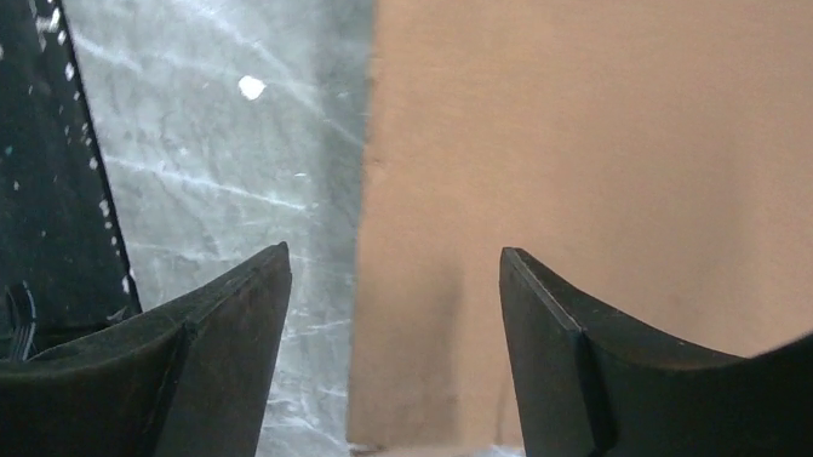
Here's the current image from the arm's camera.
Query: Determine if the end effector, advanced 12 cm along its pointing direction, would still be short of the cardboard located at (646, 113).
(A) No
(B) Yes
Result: A
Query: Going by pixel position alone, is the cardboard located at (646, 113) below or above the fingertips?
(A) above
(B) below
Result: A
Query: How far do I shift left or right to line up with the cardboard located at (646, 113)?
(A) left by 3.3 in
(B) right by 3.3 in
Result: B
